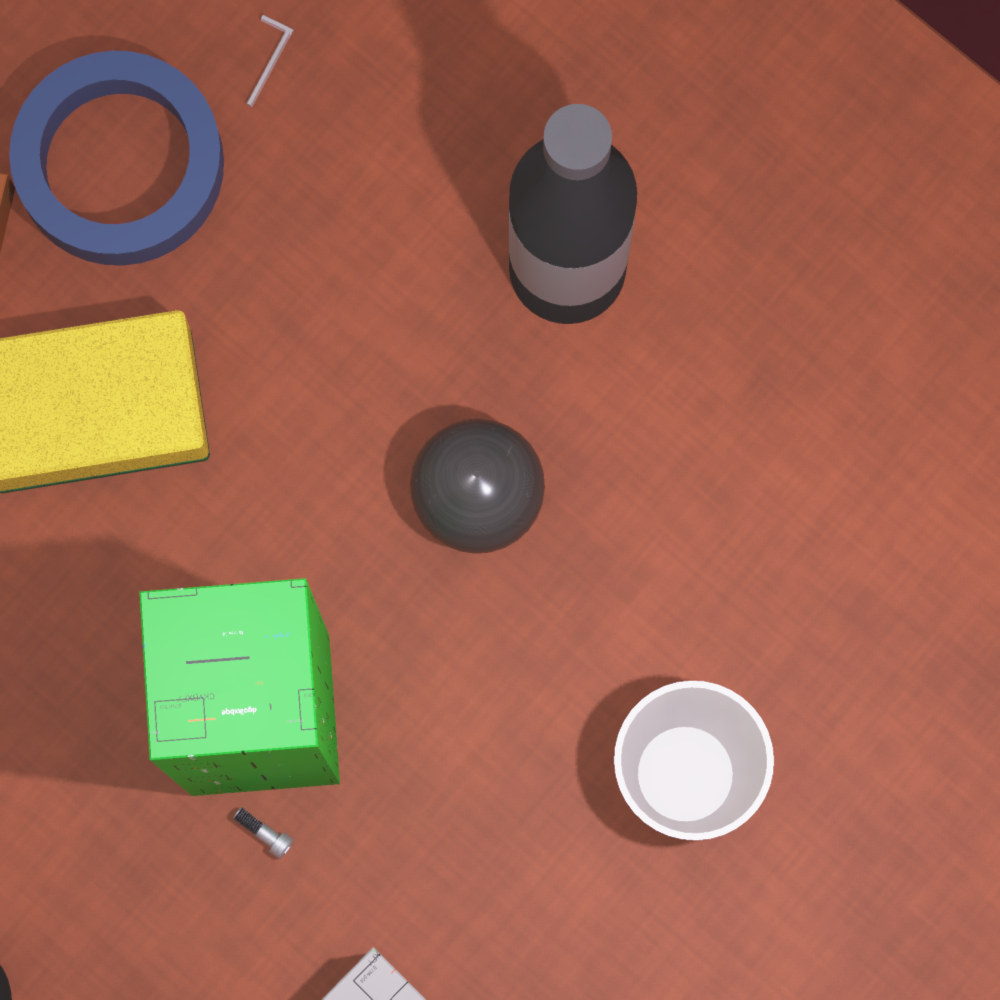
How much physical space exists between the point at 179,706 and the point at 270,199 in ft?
1.122

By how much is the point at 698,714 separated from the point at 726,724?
0.015 m

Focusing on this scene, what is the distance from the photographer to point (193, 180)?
160.0 cm

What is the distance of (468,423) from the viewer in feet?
5.087

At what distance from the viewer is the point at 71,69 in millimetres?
1611

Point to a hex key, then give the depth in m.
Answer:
[273, 58], 1.633 m

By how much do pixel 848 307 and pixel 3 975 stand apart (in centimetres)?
53.8

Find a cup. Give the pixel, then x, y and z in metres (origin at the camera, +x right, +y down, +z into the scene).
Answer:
[694, 760], at (0.096, 0.129, 1.569)

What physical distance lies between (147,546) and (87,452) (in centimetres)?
6.1

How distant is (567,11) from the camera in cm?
164.1

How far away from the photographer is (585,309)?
5.203 ft

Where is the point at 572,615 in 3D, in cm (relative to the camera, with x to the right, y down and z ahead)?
(3.6, 5.8, 158.5)

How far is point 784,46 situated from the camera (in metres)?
1.637

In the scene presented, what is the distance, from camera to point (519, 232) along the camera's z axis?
4.878 ft

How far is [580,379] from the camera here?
1.607 meters

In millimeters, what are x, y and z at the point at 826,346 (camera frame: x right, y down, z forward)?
(166, -78, 1609)
